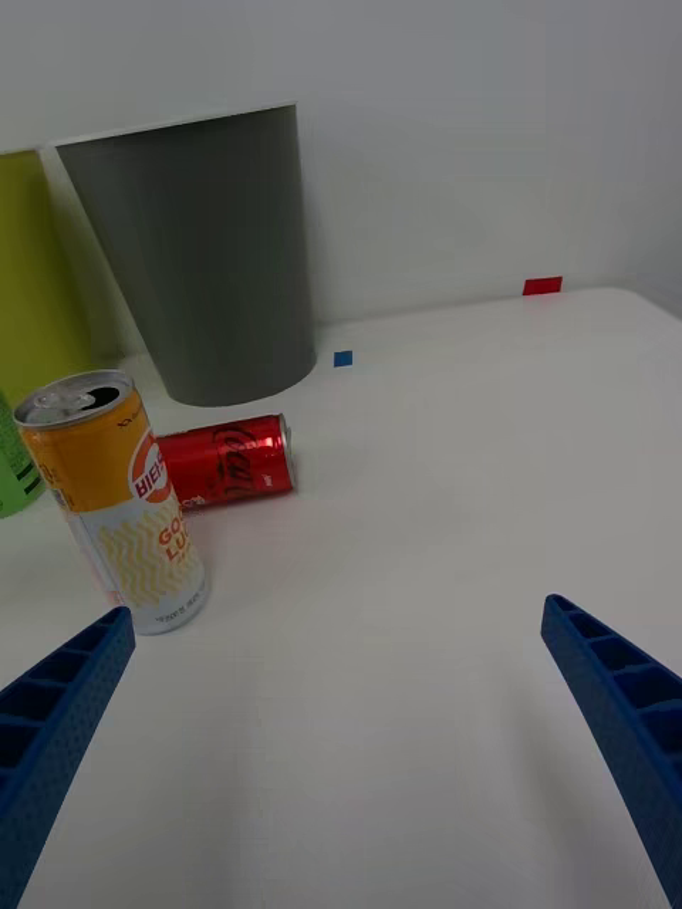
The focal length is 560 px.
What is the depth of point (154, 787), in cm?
22.9
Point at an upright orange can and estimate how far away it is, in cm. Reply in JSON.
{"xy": [121, 497], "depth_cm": 24.9}
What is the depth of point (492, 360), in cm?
52.4
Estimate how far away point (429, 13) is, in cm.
49.6
